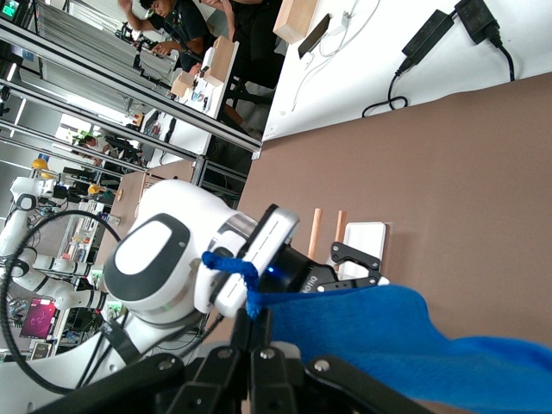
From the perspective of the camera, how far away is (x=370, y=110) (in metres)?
0.855

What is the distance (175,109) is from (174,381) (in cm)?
122.4

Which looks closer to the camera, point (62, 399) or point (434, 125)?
point (62, 399)

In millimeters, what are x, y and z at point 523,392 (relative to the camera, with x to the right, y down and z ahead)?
(145, 109, 196)

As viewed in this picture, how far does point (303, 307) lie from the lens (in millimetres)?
182

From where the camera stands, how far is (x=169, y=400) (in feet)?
0.345

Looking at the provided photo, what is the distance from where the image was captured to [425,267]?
616mm

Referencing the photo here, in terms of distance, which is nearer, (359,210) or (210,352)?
(210,352)

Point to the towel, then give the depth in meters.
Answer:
[405,337], 0.207 meters

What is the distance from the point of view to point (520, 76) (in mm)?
572

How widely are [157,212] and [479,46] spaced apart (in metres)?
0.685

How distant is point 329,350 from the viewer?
178 mm

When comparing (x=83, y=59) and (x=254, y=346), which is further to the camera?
(x=83, y=59)

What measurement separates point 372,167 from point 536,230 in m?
0.367

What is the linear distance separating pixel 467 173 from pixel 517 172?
0.079m

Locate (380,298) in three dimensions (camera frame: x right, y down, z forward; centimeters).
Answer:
(6.5, 5.8, 21.1)

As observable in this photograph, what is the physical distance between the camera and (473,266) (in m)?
0.549

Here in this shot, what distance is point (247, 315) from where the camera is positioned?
152 millimetres
